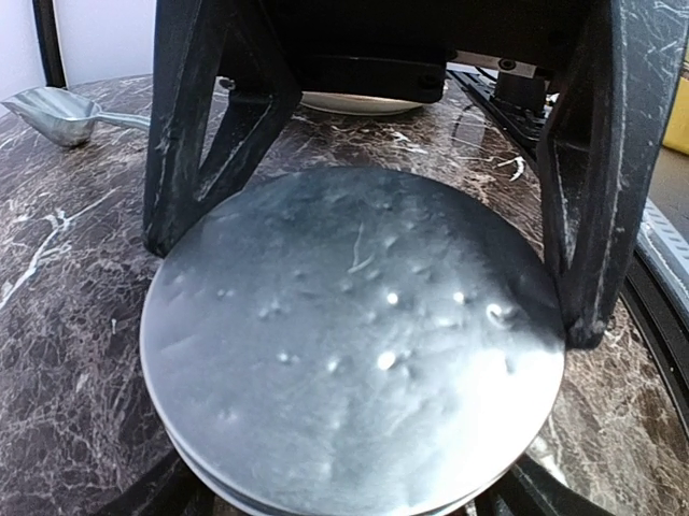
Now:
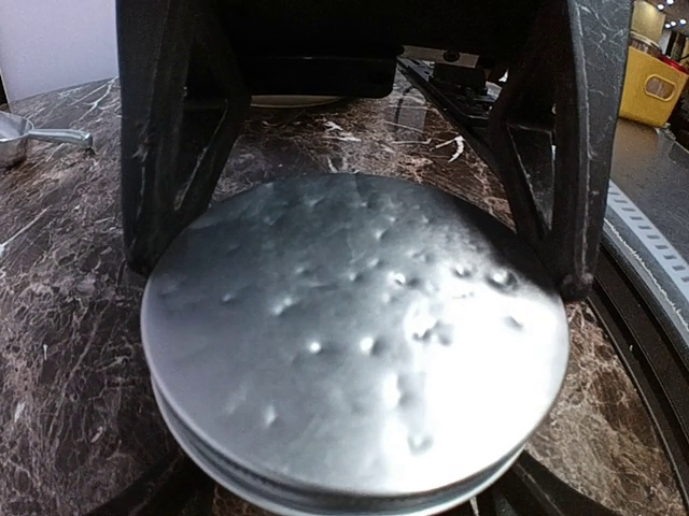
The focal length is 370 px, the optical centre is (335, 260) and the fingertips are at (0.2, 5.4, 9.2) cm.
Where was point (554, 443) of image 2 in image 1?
[601, 449]
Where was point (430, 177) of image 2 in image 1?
[493, 194]
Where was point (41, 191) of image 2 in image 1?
[108, 172]
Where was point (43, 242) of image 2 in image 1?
[112, 221]
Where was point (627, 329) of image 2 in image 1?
[668, 351]
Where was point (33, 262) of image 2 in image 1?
[102, 239]
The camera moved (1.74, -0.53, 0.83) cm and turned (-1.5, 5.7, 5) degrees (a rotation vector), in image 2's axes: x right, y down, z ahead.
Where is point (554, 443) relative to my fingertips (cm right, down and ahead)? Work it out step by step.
Same point in image 1: (601, 449)
Lens distortion: too large to triangulate
Depth ≈ 10.5 cm
Right of the camera ≈ 7.9 cm
Down from the camera ≈ 6.6 cm
Offset = (right, down, depth) - fingertips = (7.9, 6.6, 10.5) - (0.2, 5.4, 9.2) = (7.7, 1.2, 1.3) cm
Would closing now pinch that exact spot? no
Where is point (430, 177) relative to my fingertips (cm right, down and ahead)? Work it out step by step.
Same point in image 1: (493, 194)
Lens distortion: too large to triangulate
Depth ≈ 23.3 cm
Right of the camera ≈ 6.2 cm
Down from the camera ≈ -5.4 cm
Offset = (right, down, depth) - fingertips = (6.2, -5.4, 23.3) - (0.2, 5.4, 9.2) = (6.0, -10.8, 14.1) cm
Would closing now pinch that exact spot? no
